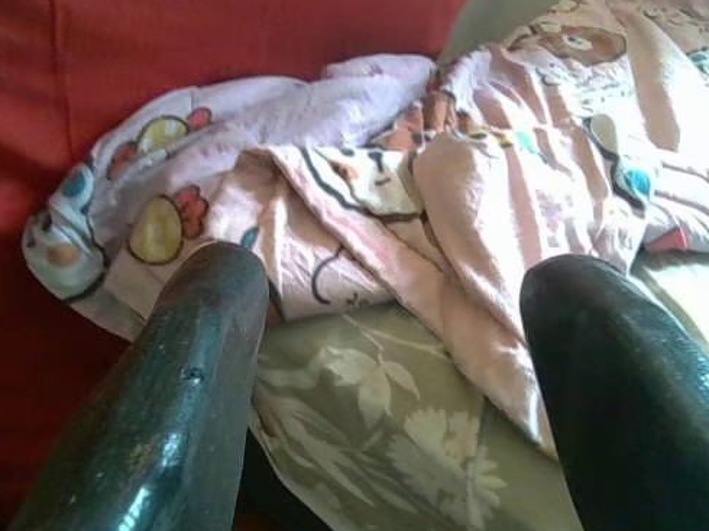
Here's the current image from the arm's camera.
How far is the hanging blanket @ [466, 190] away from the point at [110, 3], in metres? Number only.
0.347
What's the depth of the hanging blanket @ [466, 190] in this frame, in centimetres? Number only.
52.2
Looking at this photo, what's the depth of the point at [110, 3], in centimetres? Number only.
48.7
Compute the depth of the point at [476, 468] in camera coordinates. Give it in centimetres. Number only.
44.9
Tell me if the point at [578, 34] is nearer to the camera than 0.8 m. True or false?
false
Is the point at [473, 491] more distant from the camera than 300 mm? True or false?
true
